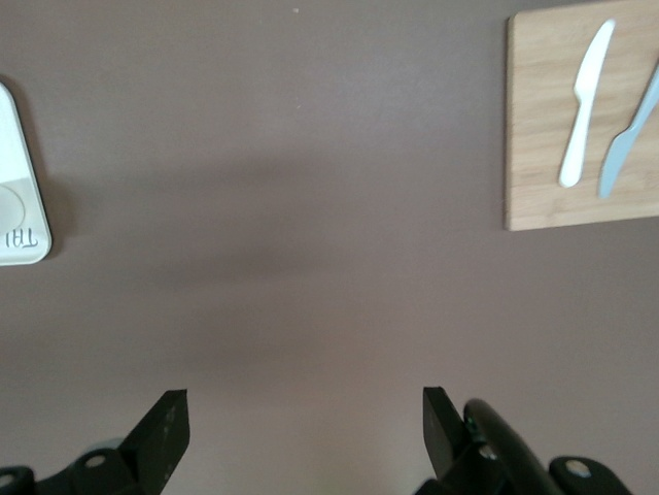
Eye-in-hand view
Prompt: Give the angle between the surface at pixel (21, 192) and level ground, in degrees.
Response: 0°

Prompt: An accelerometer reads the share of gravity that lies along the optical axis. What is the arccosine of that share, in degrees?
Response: 16°

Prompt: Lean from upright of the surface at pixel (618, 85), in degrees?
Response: 90°

